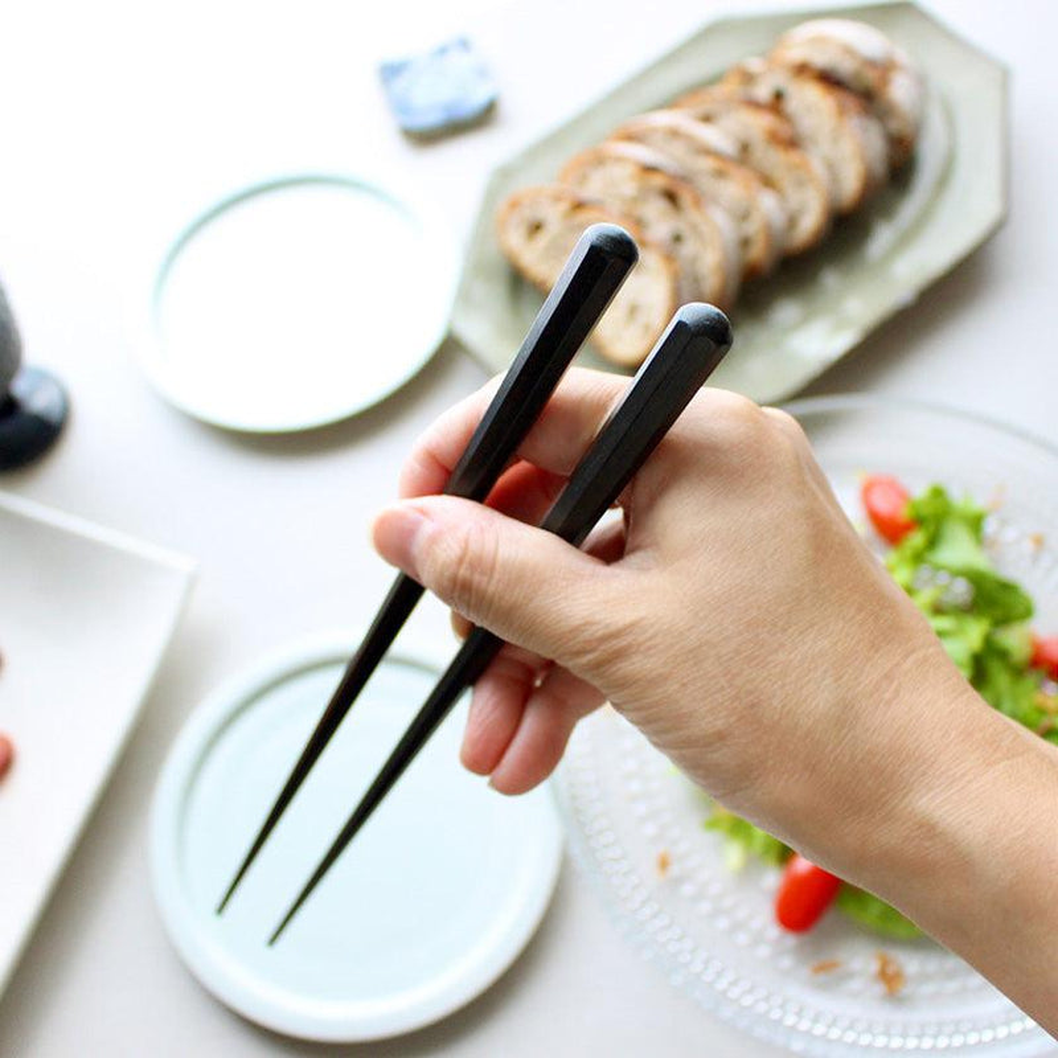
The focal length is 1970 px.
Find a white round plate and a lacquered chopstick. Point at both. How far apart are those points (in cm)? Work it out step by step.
White round plate: at (381, 886), depth: about 71.8 cm
Lacquered chopstick: at (482, 462), depth: about 56.5 cm
Difference in the image plane: about 15.5 cm
Depth difference = 71.8 - 56.5 = 15.3 cm
Distance = sqrt(difference in the image plane^2 + depth difference^2) = sqrt(15.5^2 + 15.3^2) = 21.8 cm
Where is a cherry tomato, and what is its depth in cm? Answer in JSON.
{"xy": [804, 894], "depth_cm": 69.0}
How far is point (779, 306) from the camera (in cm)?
84.7
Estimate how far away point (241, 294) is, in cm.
86.8
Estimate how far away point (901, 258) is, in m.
0.844
